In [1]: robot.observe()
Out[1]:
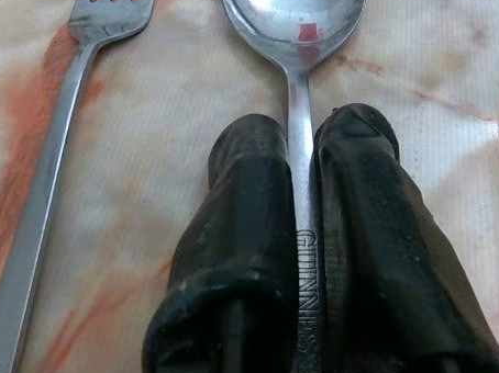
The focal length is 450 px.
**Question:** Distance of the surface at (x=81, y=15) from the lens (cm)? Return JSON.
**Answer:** {"value_cm": 12.8}

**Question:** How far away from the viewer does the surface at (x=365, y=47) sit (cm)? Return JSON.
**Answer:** {"value_cm": 12.0}

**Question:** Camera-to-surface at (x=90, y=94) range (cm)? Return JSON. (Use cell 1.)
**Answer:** {"value_cm": 11.6}

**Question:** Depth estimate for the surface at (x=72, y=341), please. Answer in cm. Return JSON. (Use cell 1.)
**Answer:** {"value_cm": 8.7}

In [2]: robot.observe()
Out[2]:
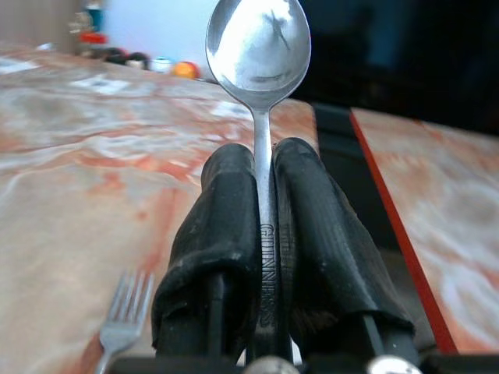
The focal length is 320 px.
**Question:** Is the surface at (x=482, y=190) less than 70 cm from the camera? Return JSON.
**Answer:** {"value": true}

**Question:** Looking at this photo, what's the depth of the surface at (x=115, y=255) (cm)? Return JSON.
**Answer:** {"value_cm": 25.6}

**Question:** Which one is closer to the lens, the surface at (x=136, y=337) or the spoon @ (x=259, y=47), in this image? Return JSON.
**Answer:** {"value": "spoon @ (x=259, y=47)"}

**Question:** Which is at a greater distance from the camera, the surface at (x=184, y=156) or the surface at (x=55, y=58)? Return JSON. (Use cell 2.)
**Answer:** {"value": "surface at (x=55, y=58)"}

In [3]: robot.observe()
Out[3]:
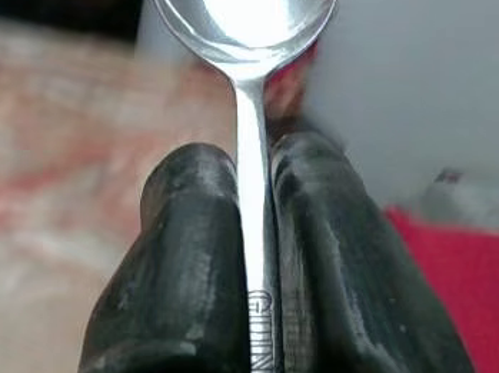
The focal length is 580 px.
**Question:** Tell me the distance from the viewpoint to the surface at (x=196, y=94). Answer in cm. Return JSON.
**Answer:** {"value_cm": 77.8}

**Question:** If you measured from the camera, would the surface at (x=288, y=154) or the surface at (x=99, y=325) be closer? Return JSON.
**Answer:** {"value": "surface at (x=99, y=325)"}

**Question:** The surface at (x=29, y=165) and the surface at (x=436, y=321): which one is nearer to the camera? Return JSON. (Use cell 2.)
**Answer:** {"value": "surface at (x=436, y=321)"}

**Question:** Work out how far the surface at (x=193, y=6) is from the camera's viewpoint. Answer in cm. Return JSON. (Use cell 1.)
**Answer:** {"value_cm": 12.7}

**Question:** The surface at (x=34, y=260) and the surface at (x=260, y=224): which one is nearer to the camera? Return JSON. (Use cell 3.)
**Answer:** {"value": "surface at (x=260, y=224)"}

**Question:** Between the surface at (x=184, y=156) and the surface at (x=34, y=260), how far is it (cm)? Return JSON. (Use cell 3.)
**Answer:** {"value_cm": 29.1}

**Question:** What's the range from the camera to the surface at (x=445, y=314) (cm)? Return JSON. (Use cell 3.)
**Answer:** {"value_cm": 6.9}

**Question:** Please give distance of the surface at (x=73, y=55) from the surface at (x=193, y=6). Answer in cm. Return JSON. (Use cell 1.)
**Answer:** {"value_cm": 3.6}

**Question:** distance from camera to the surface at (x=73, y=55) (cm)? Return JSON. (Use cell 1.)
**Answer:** {"value_cm": 12.2}

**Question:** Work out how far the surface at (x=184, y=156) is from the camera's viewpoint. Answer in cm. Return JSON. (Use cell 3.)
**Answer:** {"value_cm": 9.1}

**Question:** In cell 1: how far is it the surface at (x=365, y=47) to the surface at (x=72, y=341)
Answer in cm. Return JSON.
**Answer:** {"value_cm": 10.0}

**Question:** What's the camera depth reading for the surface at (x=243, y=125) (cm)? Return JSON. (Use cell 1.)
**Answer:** {"value_cm": 10.5}

